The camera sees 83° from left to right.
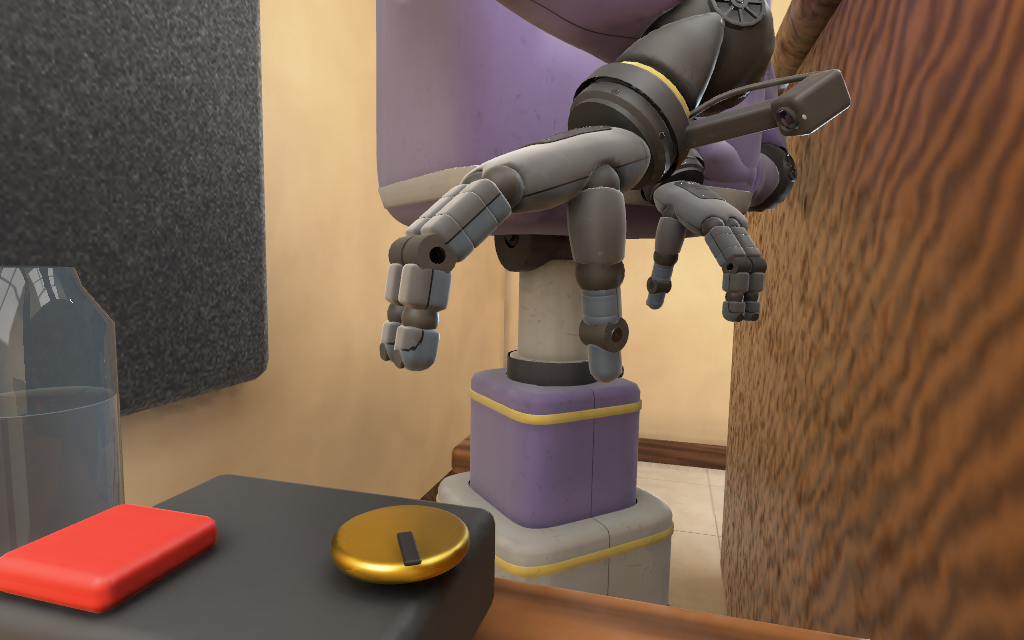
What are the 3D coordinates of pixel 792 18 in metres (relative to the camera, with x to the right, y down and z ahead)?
(0.382, -0.410, 0.794)

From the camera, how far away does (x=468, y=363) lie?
101.32 inches

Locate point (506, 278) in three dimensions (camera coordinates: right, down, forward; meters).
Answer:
(-0.029, -0.218, 3.067)

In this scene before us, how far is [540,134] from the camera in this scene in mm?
554

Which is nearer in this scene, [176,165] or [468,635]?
[468,635]

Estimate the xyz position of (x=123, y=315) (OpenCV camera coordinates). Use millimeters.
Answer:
(-570, -7, 856)

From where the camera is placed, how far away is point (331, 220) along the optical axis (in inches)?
59.13

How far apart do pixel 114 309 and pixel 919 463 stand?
3.176 feet

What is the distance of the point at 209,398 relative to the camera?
1129 millimetres

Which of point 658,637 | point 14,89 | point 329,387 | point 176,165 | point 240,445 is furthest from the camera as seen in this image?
point 329,387

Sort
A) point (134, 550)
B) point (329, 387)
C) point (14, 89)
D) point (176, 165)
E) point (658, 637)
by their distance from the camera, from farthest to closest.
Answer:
point (329, 387)
point (176, 165)
point (14, 89)
point (658, 637)
point (134, 550)

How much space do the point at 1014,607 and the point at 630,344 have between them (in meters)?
2.661

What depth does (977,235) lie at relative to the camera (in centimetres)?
34.0

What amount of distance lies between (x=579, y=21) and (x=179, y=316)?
2.885ft

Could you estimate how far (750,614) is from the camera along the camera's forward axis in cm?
111.1

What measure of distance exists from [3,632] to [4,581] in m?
0.016

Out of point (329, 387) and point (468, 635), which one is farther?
point (329, 387)

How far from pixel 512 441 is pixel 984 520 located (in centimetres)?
48.1

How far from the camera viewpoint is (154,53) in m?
0.887

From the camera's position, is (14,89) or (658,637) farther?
(14,89)

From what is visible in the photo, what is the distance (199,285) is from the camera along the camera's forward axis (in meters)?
0.991

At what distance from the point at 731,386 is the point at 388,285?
5.094ft

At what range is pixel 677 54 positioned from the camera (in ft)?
0.917
